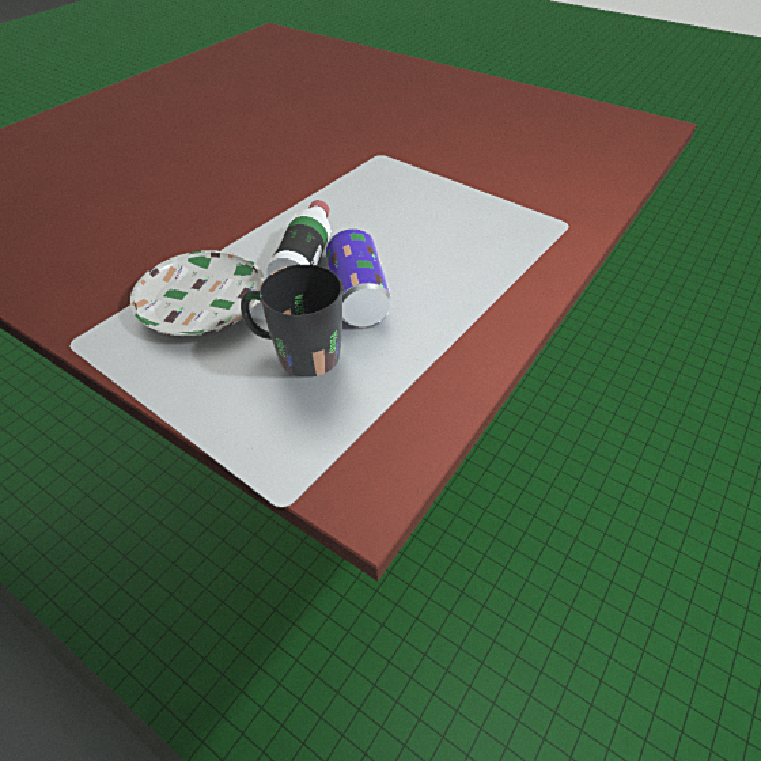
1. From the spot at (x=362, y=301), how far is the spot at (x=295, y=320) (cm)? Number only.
12
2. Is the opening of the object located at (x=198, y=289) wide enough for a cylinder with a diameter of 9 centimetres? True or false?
true
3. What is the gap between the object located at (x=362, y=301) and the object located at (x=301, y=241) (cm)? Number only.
1
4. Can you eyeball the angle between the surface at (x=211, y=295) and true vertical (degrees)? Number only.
90
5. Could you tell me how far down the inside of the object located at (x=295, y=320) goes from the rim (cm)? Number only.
10
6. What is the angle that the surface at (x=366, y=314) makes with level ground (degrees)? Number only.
90
